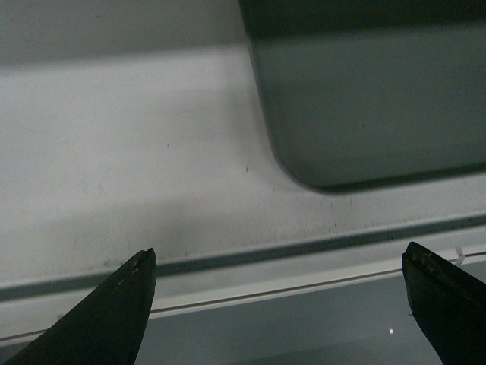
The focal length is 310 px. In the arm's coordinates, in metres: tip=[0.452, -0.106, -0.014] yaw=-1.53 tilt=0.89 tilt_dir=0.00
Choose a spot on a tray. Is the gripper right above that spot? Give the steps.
Tray: at (372, 99)
Where the gripper would land: (265, 273)
Offset right in the image ≈ 0.068 m
Offset up in the image ≈ 0.099 m
Image right, in the arm's axes = (cos(yaw), sin(yaw)) = (cos(-1.53), sin(-1.53)) = (0.041, -0.999)
Image up, in the arm's axes = (-sin(yaw), cos(yaw)) = (0.999, 0.041)
Move = offset right * image right + offset up * image up = 0.068 * (0.041, -0.999) + 0.099 * (0.999, 0.041) = (0.102, -0.064) m
New position = tip + move = (0.452, -0.106) + (0.102, -0.064) = (0.554, -0.170) m
Length of the move = sqrt(0.102^2 + (-0.064)^2) = 0.120 m
Lined up (within 0.02 m)? 0.120 >= 0.02, so no
